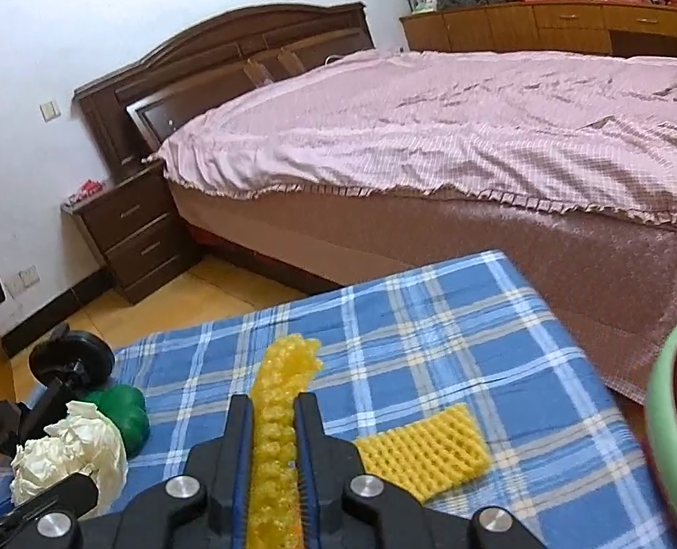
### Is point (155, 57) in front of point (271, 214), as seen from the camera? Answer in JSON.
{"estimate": false}

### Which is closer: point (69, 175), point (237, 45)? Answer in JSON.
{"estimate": "point (69, 175)"}

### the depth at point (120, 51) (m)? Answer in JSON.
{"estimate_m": 1.70}

